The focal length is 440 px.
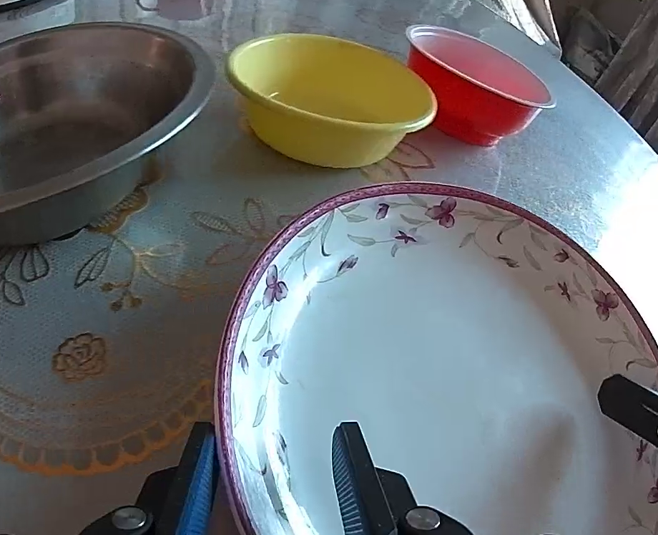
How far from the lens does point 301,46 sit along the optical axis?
0.834 feet

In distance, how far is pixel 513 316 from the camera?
0.627 feet

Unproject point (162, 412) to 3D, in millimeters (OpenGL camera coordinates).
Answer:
(-55, -48, -133)

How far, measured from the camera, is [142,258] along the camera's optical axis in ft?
0.562

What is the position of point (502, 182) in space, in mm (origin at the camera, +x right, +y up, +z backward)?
(115, 57, -271)

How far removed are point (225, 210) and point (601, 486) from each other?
0.212m

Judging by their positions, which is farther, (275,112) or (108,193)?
(275,112)

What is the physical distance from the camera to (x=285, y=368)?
0.481 ft

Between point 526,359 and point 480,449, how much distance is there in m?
0.051

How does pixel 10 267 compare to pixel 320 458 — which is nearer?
pixel 320 458

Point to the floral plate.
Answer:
(459, 362)

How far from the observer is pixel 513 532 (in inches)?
5.14

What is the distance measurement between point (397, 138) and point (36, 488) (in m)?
0.217

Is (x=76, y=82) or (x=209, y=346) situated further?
(x=76, y=82)

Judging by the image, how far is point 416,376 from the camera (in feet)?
0.529

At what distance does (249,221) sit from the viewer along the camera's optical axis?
197 mm

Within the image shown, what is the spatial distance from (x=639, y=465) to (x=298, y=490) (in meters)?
0.155

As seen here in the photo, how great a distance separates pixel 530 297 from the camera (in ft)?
0.652

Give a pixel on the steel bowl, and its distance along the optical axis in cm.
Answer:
[37,125], 19.4 cm
